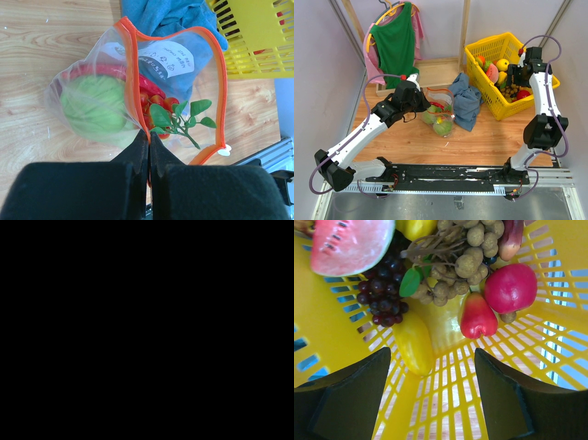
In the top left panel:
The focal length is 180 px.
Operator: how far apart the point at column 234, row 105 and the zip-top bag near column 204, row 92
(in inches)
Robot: Approx. 4.9in.
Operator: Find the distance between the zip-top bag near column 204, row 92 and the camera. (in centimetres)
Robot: Approx. 48.7cm.
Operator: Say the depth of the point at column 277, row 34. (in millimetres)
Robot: Approx. 329mm.
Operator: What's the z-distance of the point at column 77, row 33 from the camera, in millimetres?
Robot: Approx. 341mm.
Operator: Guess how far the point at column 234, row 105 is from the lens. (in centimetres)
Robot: Approx. 54.1cm.
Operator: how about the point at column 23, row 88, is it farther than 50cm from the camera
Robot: No.
